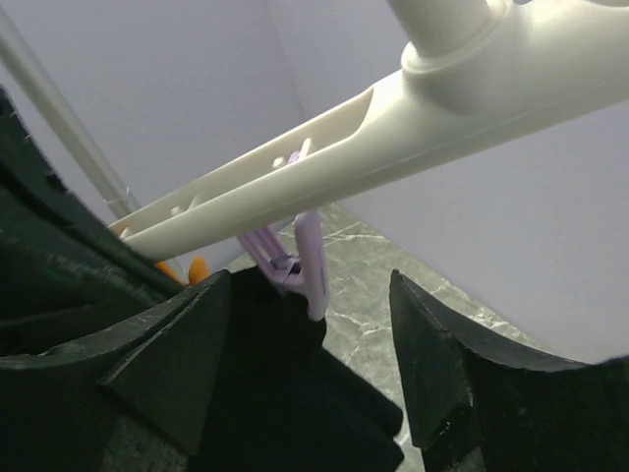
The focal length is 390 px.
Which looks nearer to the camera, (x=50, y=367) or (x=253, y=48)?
(x=50, y=367)

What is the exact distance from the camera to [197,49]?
1.986 ft

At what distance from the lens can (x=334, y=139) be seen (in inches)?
4.56

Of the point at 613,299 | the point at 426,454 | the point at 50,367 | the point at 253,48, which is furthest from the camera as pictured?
the point at 253,48

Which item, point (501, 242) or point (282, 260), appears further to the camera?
point (501, 242)

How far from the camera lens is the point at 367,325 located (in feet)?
1.973

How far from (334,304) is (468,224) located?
25.3 centimetres

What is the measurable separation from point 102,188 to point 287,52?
0.477m

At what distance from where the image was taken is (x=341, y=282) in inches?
26.67

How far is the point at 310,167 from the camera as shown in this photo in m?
0.110

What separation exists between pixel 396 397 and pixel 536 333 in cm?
20.6

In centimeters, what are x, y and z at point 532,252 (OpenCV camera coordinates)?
(24.6, 2.1, 44.9)

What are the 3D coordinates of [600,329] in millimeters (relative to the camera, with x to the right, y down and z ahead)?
(307, 105, 420)

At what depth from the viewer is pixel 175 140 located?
646 mm

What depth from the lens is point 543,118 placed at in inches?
3.29

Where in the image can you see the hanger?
[393, 128]

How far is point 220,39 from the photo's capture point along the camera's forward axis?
61.8 centimetres

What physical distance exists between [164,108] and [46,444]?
64.1 cm
